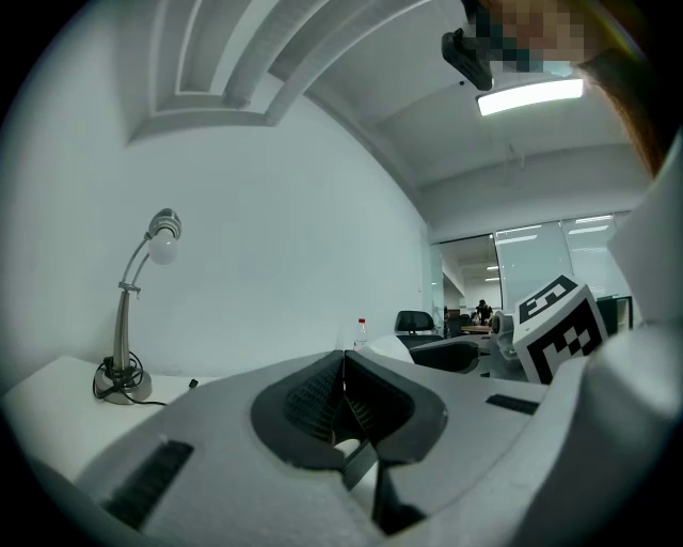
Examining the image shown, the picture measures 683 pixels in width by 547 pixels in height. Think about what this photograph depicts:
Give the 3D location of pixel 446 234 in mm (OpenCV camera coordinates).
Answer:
(1773, -648, 2433)

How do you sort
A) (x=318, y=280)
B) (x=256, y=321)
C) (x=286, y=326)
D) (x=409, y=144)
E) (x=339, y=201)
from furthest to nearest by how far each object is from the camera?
1. (x=409, y=144)
2. (x=339, y=201)
3. (x=318, y=280)
4. (x=286, y=326)
5. (x=256, y=321)

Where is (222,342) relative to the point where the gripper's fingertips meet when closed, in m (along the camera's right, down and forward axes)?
(-0.403, 0.177, 0.325)

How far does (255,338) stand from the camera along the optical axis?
0.516m

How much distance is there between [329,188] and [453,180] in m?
2.901

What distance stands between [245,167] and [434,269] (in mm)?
2396

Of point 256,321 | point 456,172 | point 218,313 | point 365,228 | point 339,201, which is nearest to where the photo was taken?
point 218,313

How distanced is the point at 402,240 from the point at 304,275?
115.2 centimetres

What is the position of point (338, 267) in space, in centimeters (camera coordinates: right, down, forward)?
(-1.9, -2.6, 84.7)

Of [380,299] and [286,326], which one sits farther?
[380,299]

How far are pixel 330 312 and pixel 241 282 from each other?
42.6 centimetres

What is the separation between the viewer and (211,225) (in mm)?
445

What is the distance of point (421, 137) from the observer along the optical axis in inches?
70.41

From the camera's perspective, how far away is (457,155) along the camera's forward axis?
6.354ft

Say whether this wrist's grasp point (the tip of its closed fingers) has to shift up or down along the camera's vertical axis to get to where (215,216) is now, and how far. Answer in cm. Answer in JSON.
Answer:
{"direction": "up", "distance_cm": 24.7}

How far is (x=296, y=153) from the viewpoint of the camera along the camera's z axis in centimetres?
71.0

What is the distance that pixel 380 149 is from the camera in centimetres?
177.8

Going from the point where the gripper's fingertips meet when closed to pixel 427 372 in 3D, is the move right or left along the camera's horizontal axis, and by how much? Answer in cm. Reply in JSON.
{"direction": "right", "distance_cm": 3.3}

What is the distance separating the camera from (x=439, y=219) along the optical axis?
2537mm

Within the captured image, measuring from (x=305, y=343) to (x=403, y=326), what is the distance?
910 mm

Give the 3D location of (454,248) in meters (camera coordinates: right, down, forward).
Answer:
(2.824, -0.611, 3.588)

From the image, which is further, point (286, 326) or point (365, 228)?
point (365, 228)

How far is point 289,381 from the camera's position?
0.063m

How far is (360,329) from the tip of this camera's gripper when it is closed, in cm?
68.5

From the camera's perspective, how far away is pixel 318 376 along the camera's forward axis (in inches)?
2.92

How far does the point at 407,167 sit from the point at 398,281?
7.238 ft

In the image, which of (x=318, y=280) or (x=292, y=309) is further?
(x=318, y=280)
